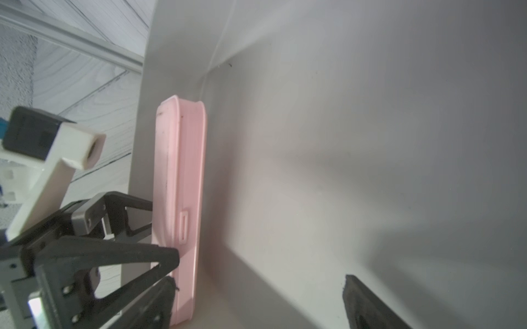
forward distance from the fingertips along the gripper's pointing direction to the case	6.5 centimetres
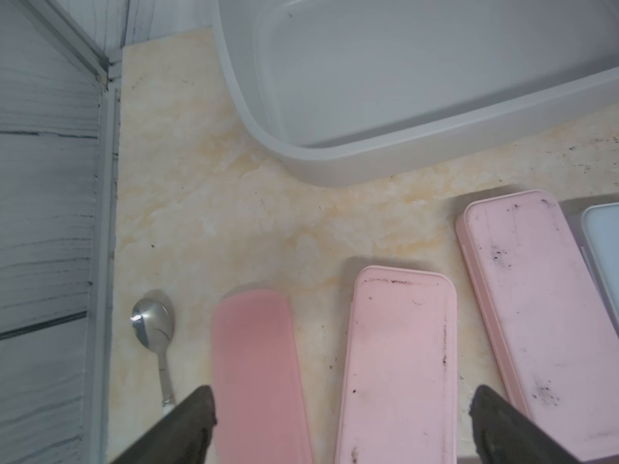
forward distance from the fingertips along the gripper's pointing direction to the silver spoon @ (153, 321)	12.2 centimetres
